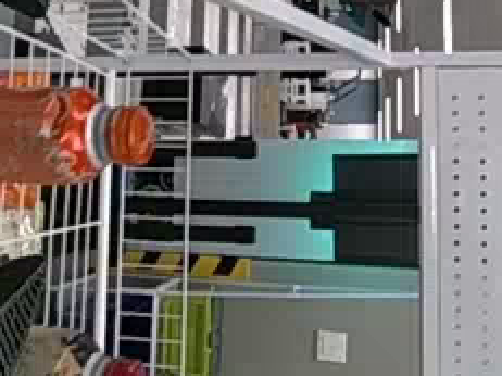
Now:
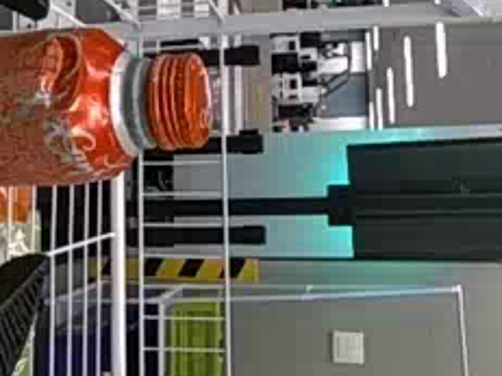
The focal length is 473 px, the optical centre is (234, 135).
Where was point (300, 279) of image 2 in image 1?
[287, 278]
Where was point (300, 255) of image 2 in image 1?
[291, 256]
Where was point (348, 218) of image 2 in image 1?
[329, 223]
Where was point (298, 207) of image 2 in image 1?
[286, 211]
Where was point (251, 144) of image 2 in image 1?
[245, 150]
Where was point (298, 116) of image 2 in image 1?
[306, 121]
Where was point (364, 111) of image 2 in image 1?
[372, 119]
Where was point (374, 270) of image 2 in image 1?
[356, 274]
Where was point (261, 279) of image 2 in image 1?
[252, 277]
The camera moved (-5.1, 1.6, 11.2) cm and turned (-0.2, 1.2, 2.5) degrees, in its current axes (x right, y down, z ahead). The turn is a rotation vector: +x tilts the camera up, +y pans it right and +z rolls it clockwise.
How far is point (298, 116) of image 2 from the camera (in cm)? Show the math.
In image 1: (306, 121)
Lens distortion: small
Without the rotation = (306, 121) rotated by (0.2, -1.2, -2.5) degrees = (295, 116)
Parallax in x = 295 - 298 = -3 px, too small to triangulate
Estimated depth ≈ 840.8 cm
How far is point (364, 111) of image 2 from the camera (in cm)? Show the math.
In image 1: (372, 119)
Lens distortion: small
Without the rotation = (372, 119) rotated by (0.2, -1.2, -2.5) degrees = (360, 112)
Parallax in x = 360 - 364 = -4 px, too small to triangulate
Estimated depth ≈ 815.3 cm
